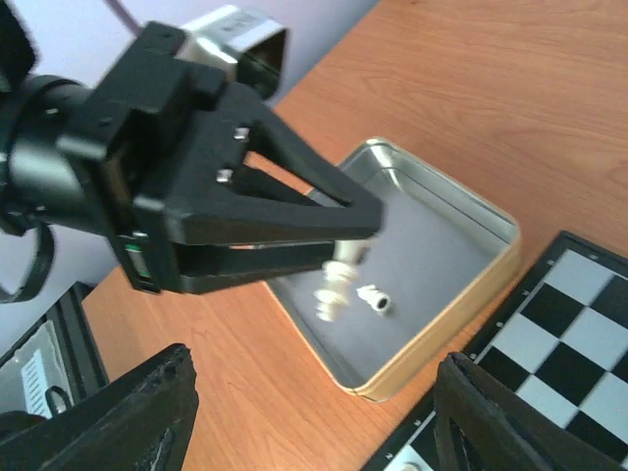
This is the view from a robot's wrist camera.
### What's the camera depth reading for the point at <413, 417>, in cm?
28.6

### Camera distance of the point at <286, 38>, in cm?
19.2

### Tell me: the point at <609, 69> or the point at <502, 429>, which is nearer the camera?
point at <502, 429>

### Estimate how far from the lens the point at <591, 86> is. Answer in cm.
37.0

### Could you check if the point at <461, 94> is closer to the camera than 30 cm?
No

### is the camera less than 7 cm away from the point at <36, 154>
No

